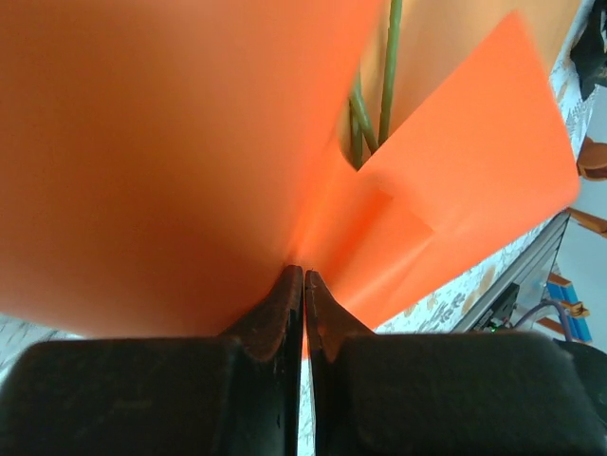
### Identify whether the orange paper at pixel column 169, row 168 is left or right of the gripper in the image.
Looks like left.

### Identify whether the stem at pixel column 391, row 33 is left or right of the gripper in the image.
Looks like right.

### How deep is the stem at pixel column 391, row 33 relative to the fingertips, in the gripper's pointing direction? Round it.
8 centimeters from the fingertips.

